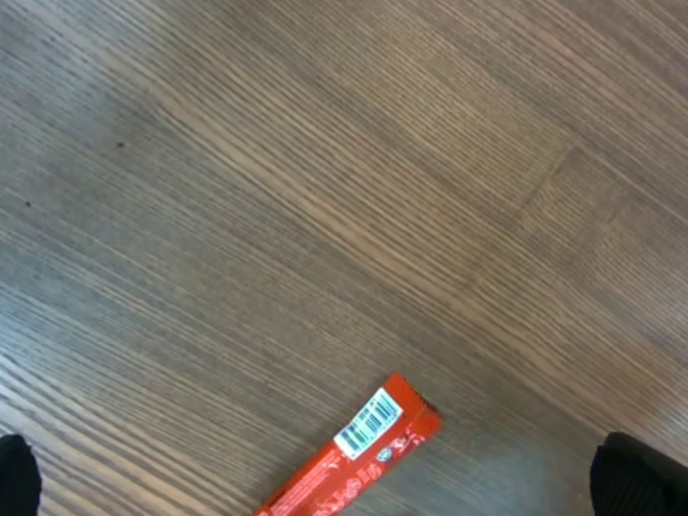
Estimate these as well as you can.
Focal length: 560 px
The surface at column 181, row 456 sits 10 inches from the camera.
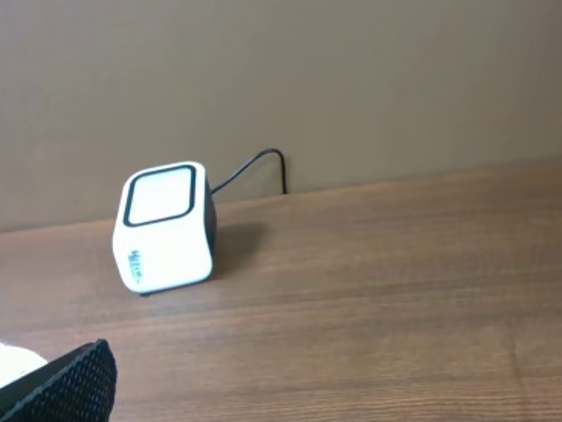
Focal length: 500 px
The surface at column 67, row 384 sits 3 inches from the camera.
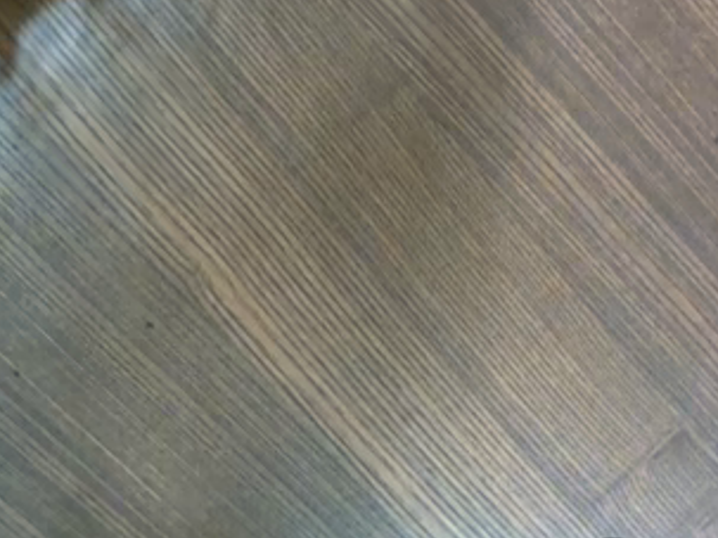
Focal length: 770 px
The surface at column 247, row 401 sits 10 inches from the camera.
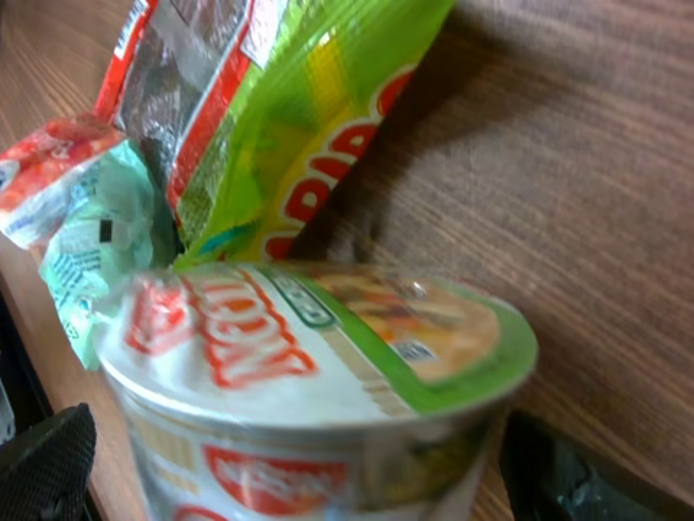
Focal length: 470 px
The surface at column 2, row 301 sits 16 inches from the camera.
